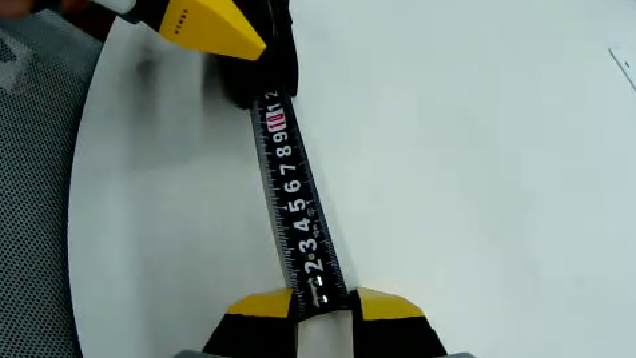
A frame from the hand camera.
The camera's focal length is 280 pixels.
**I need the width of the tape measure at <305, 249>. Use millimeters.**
approx. 24 millimeters

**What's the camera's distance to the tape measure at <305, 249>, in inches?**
approx. 4.8 inches

